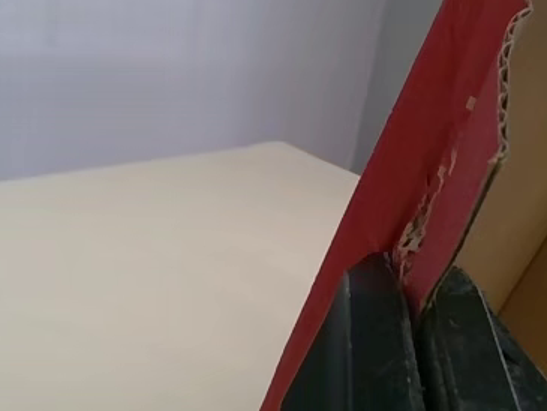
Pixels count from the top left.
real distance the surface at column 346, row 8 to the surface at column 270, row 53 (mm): 146
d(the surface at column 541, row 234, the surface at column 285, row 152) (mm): 635
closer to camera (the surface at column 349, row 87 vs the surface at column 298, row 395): surface at column 298, row 395
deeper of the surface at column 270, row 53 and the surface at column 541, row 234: surface at column 270, row 53
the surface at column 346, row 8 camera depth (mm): 873
